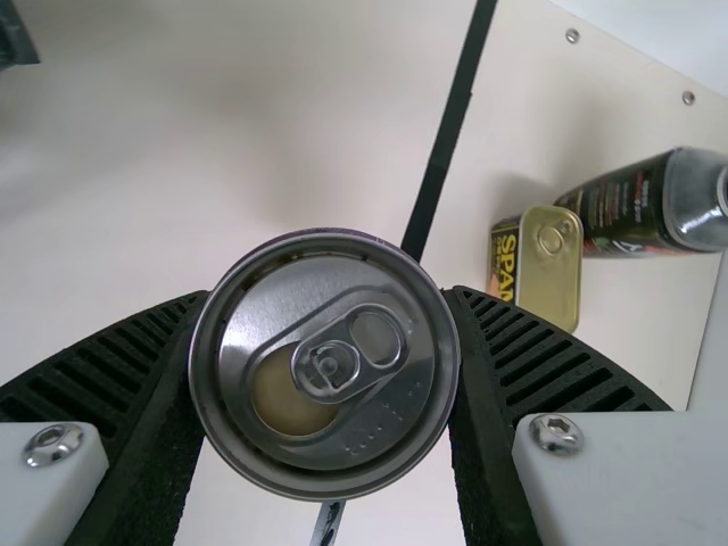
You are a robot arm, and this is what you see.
depth to the bottle (metres) = 0.28
width (the can at pixel (324, 349)) (metres) = 0.05
